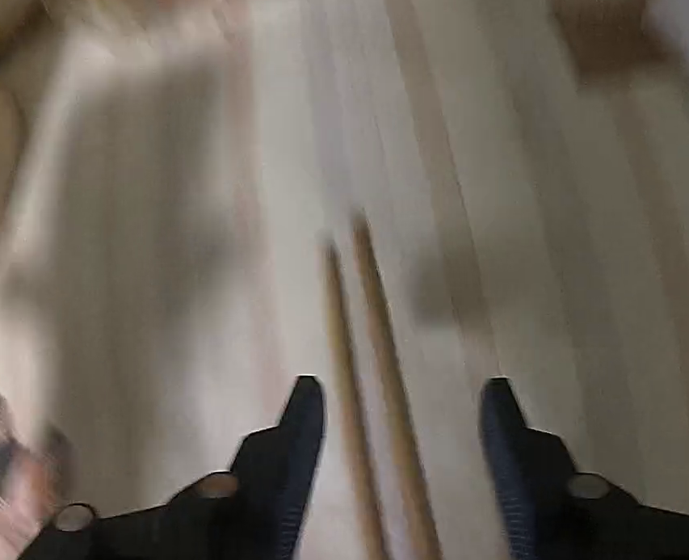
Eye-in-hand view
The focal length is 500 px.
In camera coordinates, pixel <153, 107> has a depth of 0.268 m.
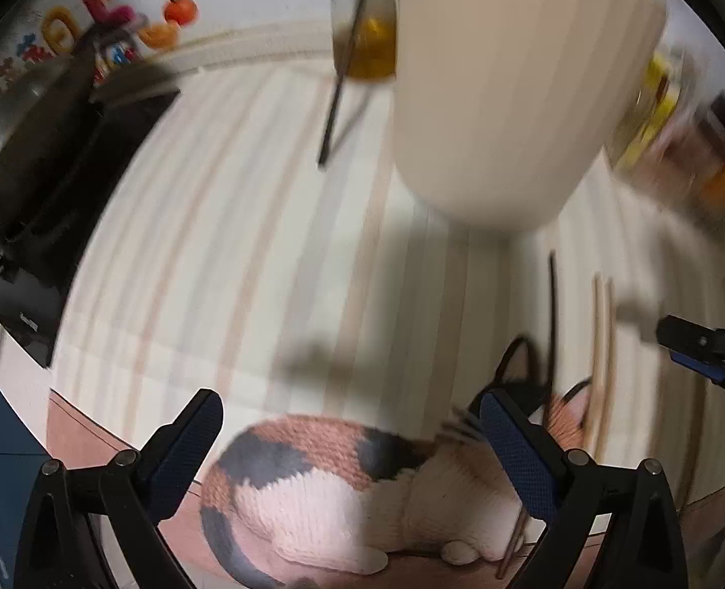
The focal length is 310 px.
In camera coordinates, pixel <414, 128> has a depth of 0.173 m.
